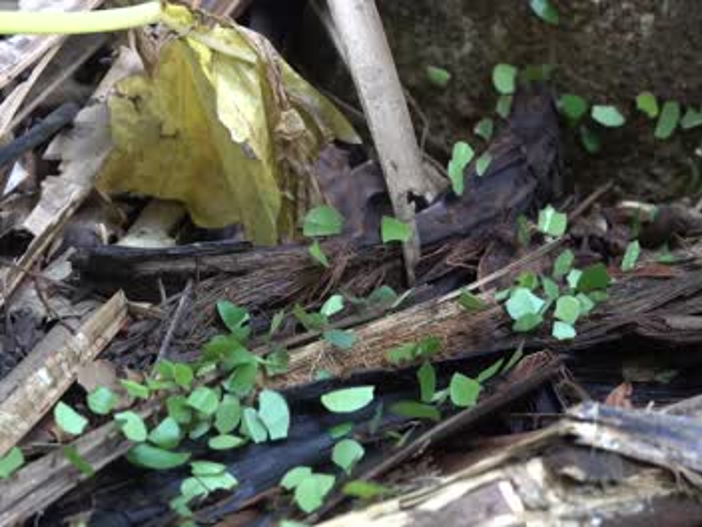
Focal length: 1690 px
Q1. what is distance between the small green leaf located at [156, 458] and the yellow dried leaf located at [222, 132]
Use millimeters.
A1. 129

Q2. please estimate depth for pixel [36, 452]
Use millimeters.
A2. 474

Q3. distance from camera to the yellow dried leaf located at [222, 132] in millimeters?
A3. 550

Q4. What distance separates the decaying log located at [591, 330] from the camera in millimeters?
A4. 503

